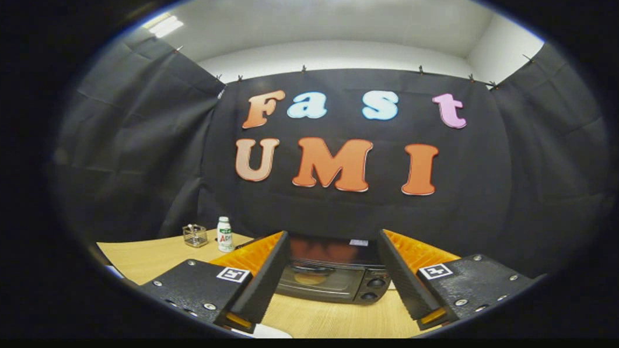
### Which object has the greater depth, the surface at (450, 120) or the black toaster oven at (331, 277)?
The surface at (450, 120).

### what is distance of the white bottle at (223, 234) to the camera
701 millimeters.

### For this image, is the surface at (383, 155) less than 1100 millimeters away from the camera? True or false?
True.

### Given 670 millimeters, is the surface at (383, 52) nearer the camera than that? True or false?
False.

